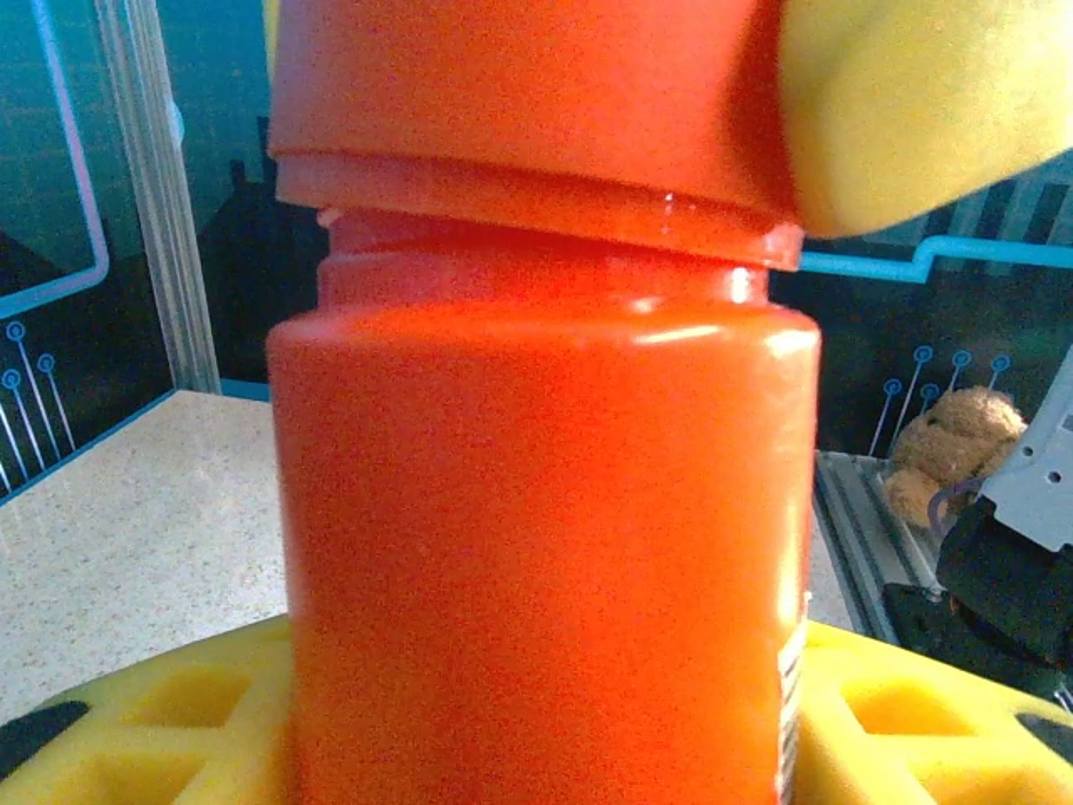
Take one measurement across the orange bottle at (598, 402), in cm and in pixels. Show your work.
Physical span ≈ 4.3 cm
Endpoints: (274, 402), (813, 402)
Span in pixels = 813 − 274 = 539 px
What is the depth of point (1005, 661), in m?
0.39
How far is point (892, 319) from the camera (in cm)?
63.5
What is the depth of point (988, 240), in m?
0.59
